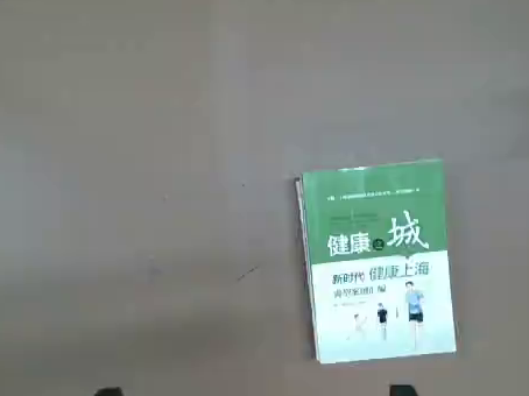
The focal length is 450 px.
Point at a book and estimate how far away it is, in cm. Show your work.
Pixel: (371, 219)
Edge pixels: (368, 167), (386, 356)
Size in the image = sqrt((386 - 368)^2 + (356 - 167)^2) = 190 px
Physical size: about 23.6 cm
Depth = focal length * physical size / size in the image = 450 * 23.6 / 190 = 55.9 cm
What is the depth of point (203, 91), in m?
0.582
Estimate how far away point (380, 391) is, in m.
0.607
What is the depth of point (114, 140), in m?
0.580
